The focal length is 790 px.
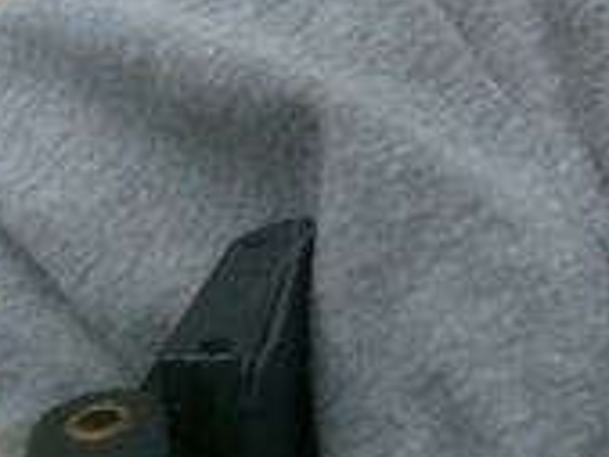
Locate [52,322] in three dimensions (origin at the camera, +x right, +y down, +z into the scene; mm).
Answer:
(-30, 11, 100)

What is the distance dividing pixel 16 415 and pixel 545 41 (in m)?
0.085

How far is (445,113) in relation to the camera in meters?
0.100

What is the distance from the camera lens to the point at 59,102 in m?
0.108

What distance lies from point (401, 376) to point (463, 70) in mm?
44

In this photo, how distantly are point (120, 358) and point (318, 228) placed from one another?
28 mm

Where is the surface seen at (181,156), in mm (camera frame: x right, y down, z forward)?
(-15, -9, 103)

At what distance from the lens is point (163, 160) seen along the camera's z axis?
0.340 ft

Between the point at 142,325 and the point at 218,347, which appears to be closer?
the point at 218,347

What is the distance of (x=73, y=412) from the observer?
0.070 metres

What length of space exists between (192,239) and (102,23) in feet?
0.103

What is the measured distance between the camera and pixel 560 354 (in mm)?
84

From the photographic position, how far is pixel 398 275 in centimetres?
8.9

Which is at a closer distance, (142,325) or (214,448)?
(214,448)

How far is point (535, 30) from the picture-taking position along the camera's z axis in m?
0.109

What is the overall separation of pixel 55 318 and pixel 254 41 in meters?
0.042

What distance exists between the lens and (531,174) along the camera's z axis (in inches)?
3.77

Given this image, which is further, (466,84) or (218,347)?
(466,84)

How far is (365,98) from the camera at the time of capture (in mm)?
97

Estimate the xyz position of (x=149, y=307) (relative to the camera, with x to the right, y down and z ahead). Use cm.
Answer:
(-1.8, 0.9, 9.7)
